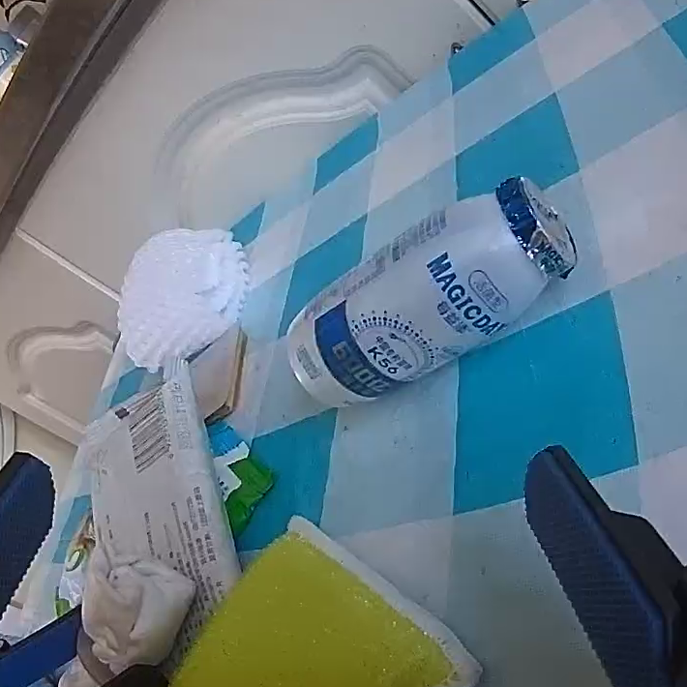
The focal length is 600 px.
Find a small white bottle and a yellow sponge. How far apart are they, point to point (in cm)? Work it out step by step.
Small white bottle: at (460, 277), depth ~ 16.1 cm
Yellow sponge: at (314, 670), depth ~ 13.5 cm
Gap in the image plane ~ 11.2 cm
Depth gap = 16.1 - 13.5 = 2.6 cm
Total distance = sqrt(gap in the image plane**2 + depth gap**2) = sqrt(11.2**2 + 2.6**2) = 11.5 cm
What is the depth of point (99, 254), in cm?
52.6
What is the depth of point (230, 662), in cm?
15.5
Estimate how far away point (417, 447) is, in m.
0.18
